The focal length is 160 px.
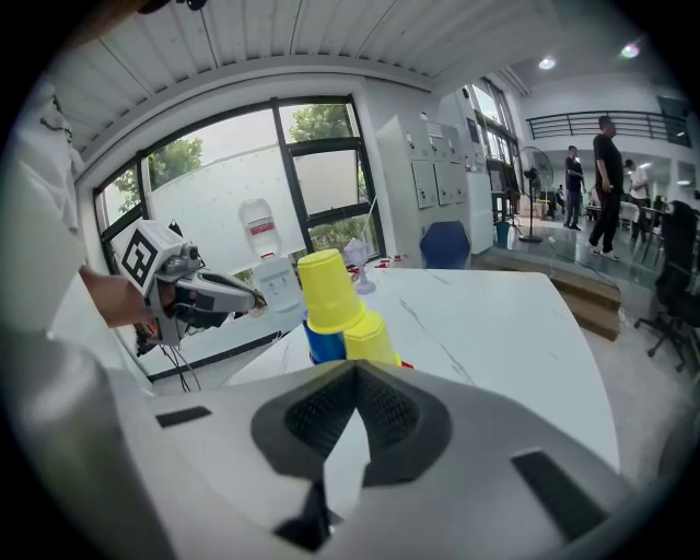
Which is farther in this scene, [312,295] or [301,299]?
[301,299]

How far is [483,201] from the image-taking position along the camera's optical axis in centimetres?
170.4

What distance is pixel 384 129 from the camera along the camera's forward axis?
130.1 centimetres

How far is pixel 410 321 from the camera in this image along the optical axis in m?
0.392

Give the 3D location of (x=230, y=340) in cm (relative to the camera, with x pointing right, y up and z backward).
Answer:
(-134.0, -66.2, -145.4)

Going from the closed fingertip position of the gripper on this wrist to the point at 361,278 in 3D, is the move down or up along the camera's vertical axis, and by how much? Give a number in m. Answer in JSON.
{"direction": "up", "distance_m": 0.054}

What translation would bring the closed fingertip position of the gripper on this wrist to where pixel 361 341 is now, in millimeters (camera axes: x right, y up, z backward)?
(12, -9, -49)

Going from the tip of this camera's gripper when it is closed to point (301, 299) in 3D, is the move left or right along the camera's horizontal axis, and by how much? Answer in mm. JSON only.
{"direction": "left", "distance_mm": 461}

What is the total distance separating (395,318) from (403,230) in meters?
1.481

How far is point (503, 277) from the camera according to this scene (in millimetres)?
442

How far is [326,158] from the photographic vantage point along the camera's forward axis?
1665 millimetres

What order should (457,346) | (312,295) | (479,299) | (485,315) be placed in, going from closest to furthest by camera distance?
1. (312,295)
2. (457,346)
3. (485,315)
4. (479,299)

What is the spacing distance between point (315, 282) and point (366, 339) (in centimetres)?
7.5

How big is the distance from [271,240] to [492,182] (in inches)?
148.74

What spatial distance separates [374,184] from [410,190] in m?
0.650

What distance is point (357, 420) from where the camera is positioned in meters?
0.203

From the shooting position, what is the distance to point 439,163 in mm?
1360

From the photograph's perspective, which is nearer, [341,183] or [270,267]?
[270,267]

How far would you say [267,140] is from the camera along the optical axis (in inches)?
53.68

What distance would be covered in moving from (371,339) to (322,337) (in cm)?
5.5

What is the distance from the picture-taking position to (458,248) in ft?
4.048

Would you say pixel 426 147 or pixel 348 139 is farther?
pixel 348 139

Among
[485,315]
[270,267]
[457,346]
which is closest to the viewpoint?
[457,346]

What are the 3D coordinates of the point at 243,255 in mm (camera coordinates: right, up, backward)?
(-1231, 256, -1596)

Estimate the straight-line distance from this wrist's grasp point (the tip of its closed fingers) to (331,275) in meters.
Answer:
0.079

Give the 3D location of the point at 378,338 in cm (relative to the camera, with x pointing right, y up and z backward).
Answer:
(2.3, -6.0, -15.9)

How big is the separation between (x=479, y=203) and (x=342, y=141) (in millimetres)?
1837
